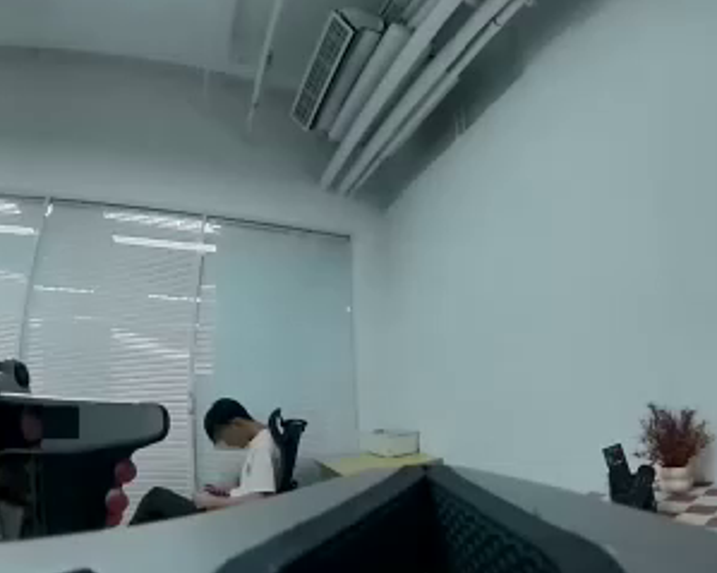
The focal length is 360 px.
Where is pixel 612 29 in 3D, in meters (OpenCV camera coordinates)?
(0.997, -1.082, 1.081)

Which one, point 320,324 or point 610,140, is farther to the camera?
point 320,324

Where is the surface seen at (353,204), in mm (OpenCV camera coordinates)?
(-46, -652, 2888)

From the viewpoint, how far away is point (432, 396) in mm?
2078

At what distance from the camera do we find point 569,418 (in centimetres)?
119.5

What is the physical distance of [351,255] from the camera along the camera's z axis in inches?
108.83

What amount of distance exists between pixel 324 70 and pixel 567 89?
1297mm

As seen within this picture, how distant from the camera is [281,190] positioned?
2.70 m

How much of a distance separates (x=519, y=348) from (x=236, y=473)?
1.80 metres

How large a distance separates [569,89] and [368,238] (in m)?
1.82

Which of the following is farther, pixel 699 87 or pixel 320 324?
pixel 320 324

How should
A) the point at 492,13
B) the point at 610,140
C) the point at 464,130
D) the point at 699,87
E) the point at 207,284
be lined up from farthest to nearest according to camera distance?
the point at 207,284
the point at 464,130
the point at 492,13
the point at 610,140
the point at 699,87

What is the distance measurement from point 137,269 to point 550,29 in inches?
107.03

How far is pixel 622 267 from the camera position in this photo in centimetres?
105.5

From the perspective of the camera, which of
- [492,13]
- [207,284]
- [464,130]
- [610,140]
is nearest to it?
[610,140]

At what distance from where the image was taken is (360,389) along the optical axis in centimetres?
249.1

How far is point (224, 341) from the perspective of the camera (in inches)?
90.44

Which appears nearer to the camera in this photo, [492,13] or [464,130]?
[492,13]

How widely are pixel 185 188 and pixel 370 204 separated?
1395 millimetres

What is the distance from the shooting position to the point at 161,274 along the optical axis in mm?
2275

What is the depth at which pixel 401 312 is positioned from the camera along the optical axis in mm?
2513

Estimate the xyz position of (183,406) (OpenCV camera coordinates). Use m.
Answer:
(-1.081, 0.716, 2.110)

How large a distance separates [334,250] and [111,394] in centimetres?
175.9
